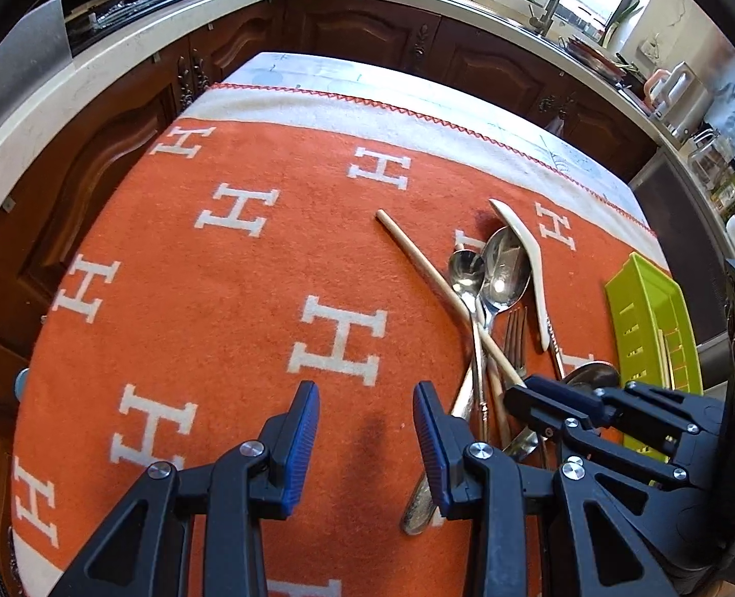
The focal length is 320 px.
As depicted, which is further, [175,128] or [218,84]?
[218,84]

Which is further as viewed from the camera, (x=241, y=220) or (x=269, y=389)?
(x=241, y=220)

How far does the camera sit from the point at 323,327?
168mm

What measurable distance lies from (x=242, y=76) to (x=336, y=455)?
0.399 meters

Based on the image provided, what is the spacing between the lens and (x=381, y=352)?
0.168m

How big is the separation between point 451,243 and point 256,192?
141 millimetres

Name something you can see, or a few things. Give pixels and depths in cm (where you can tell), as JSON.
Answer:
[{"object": "pale countertop", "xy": [57, 98]}, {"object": "orange cloth", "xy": [241, 282], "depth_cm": 17.0}]

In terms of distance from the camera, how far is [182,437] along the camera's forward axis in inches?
4.94

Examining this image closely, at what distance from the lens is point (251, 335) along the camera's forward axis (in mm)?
157

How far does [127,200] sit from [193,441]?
0.589ft

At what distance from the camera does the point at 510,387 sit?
0.164 metres

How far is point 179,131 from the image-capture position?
21.9 cm

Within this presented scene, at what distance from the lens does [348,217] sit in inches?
8.11

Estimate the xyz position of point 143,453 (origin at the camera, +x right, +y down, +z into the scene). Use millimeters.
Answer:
(-113, 77, 115)

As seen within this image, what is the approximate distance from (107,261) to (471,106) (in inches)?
17.16

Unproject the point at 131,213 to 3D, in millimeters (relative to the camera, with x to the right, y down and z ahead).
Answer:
(-168, -63, 173)

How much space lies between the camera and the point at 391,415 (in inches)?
6.05

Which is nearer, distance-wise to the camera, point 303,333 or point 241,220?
point 303,333
